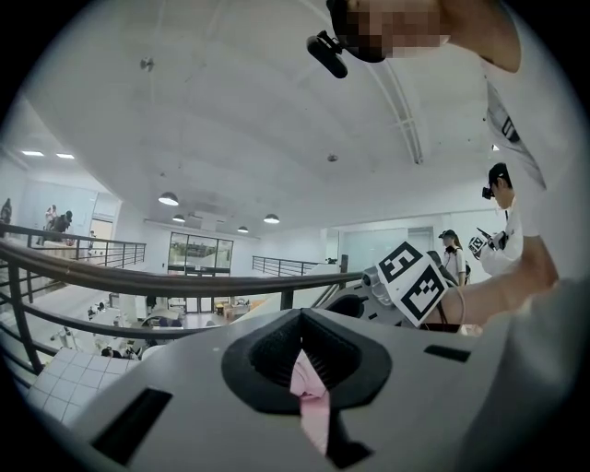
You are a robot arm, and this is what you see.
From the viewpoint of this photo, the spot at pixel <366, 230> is 4.80 meters away.
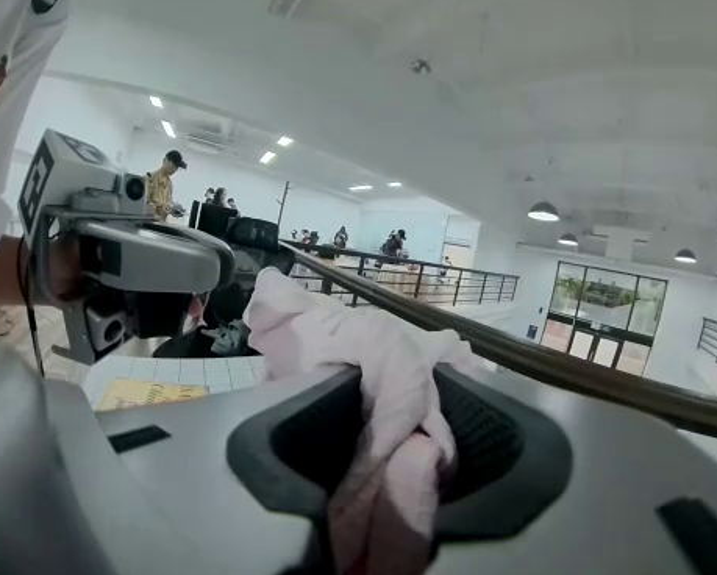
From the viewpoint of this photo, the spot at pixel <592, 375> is 0.34 meters away.
